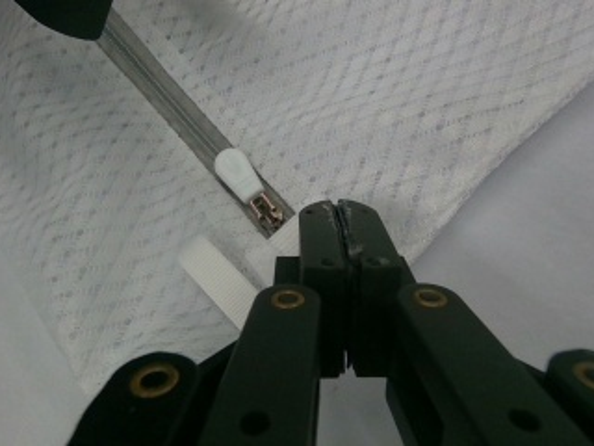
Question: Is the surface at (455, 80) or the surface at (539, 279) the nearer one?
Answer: surface at (539, 279)

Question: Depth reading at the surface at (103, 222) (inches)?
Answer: 5.5

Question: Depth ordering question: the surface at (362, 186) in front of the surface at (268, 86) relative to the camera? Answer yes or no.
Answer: yes

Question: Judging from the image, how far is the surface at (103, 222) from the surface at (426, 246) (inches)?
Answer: 4.1

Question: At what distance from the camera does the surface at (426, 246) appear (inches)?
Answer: 4.3

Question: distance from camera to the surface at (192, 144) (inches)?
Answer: 5.6

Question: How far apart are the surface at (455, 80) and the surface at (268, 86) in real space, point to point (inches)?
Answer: 2.5

